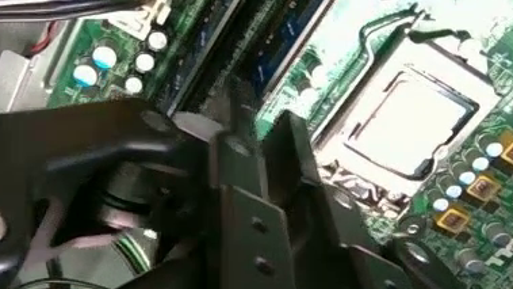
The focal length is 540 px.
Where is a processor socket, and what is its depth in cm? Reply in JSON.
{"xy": [422, 101], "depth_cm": 19.1}
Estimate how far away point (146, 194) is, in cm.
11.1
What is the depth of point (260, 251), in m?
0.088
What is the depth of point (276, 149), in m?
0.151
